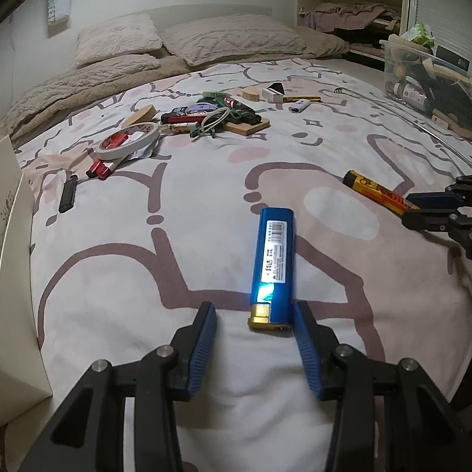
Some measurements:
Suppose the lens is sharp at the distance of the blue lighter. Is the tape roll blurry from being in front of the focus or behind the focus?
Answer:
Behind the focus
After swapping the tape roll with the blue lighter, is the tape roll on the right or left side of the blue lighter, as seen by the camera?
Answer:
Right
Taking horizontal pixel position as a number rising toward the right, does the blue lighter score lower than the tape roll?
Answer:
No
Once the picture is rotated 180 degrees, which would have the larger top-origin y pixel value, the blue lighter or the tape roll?
Answer:
The tape roll
Suppose a sound pulse were emitted from the camera. Which would it hit sooner, the tape roll or the blue lighter?
Answer:
The blue lighter
